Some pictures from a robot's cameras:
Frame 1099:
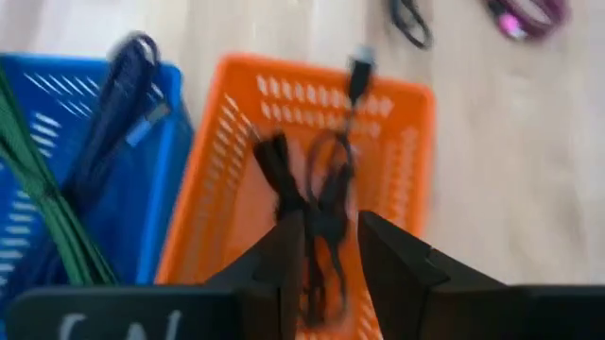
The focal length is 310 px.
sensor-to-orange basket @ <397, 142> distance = 17.8 cm
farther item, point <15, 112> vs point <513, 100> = Point <513, 100>
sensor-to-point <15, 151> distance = 14.8 cm
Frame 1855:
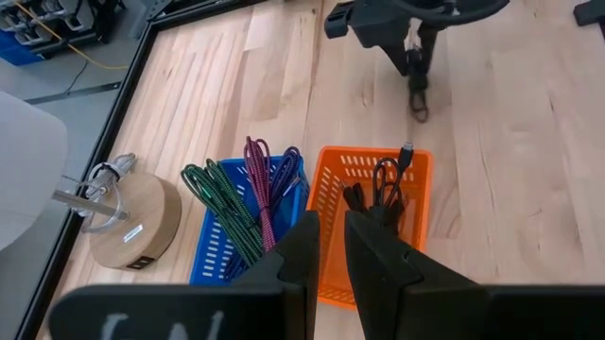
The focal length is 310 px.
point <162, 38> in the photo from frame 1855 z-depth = 66.2 cm
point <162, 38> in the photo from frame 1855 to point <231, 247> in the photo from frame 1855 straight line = 53.0 cm
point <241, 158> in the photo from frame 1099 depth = 19.3 cm
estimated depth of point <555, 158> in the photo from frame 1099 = 20.7 cm
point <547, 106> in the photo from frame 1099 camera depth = 21.5 cm
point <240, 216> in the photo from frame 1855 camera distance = 33.6 cm
